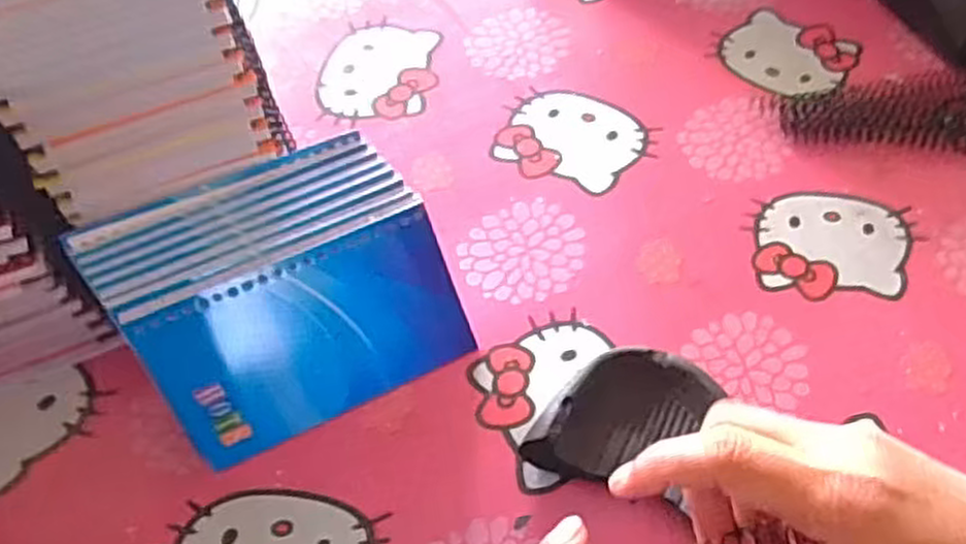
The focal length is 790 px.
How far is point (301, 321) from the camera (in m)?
0.355
